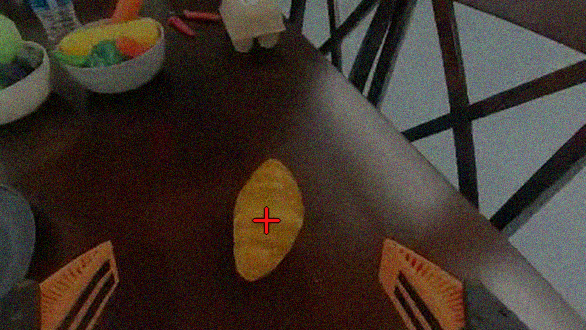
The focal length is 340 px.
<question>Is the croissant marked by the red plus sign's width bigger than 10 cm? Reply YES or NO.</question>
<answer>NO</answer>
